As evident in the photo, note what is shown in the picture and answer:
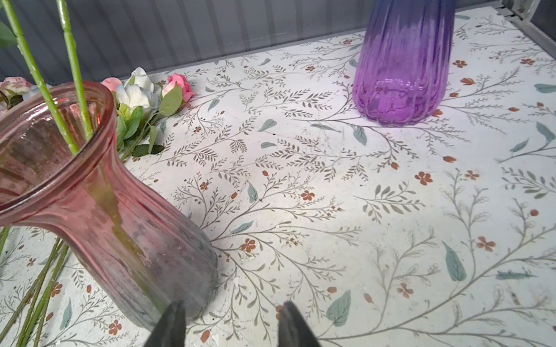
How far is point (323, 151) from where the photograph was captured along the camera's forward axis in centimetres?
38.8

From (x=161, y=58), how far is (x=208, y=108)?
240 millimetres

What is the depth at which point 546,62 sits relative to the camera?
17.00 inches

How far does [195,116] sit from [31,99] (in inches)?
12.33

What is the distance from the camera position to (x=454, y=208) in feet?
1.065

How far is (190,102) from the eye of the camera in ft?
1.621

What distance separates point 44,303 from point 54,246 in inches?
2.53

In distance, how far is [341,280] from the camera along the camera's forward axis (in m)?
0.292

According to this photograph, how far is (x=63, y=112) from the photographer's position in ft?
0.547

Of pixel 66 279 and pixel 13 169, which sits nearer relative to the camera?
pixel 13 169

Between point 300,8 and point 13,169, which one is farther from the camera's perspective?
point 300,8

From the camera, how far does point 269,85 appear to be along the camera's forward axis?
19.31 inches

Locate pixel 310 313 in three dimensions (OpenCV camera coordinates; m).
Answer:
(0.027, 0.121, 0.277)

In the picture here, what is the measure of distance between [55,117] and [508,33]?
0.602 metres

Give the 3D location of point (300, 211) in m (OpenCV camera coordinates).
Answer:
(0.022, 0.041, 0.340)

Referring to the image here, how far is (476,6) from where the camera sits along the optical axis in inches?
21.55

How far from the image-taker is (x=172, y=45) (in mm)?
582

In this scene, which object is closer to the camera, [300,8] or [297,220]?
[297,220]

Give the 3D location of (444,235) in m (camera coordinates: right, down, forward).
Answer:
(0.157, 0.055, 0.309)

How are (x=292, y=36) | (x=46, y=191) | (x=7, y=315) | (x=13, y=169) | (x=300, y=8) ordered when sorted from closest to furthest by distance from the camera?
(x=46, y=191), (x=13, y=169), (x=7, y=315), (x=300, y=8), (x=292, y=36)

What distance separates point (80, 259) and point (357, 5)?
0.592 metres

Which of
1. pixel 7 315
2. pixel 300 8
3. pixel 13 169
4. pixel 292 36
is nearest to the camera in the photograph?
pixel 13 169

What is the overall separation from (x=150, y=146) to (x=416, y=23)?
373mm
